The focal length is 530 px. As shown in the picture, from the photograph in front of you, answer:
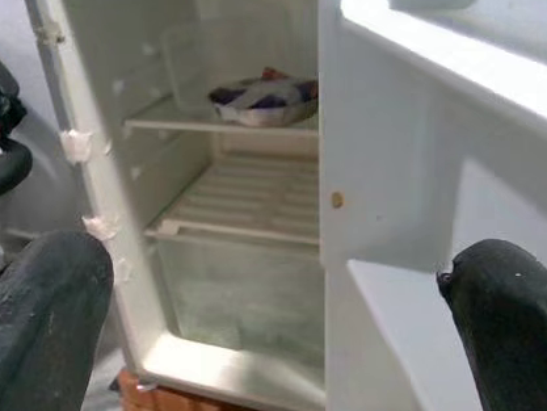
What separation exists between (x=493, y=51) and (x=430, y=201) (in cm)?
17.5

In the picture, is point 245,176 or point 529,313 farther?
point 245,176

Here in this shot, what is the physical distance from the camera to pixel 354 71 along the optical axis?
0.37 metres

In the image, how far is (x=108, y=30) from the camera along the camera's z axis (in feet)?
2.20

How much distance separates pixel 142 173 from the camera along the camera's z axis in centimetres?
77.7

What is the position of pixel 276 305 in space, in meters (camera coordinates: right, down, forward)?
(0.003, 0.153, 0.799)

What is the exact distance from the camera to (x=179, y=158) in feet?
2.84

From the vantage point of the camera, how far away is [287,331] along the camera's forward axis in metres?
0.82

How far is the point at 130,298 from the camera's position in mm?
791

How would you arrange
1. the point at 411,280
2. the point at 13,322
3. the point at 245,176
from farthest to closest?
the point at 245,176 > the point at 411,280 > the point at 13,322

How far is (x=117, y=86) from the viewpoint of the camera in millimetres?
699

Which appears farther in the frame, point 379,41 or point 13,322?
point 379,41

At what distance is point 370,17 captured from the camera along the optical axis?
0.33 m

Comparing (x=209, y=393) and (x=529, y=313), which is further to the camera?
(x=209, y=393)

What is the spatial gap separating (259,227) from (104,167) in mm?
226

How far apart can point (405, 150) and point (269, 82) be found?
0.35 m

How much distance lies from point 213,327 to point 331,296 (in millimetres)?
440

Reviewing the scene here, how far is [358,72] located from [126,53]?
444 millimetres

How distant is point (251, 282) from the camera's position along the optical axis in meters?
0.79

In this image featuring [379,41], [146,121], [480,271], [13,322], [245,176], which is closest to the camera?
[13,322]

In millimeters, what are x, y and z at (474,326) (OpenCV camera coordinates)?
(35, 21, 92)

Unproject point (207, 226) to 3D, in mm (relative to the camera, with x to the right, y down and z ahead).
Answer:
(-95, 31, 753)

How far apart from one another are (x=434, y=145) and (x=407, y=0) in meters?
0.10
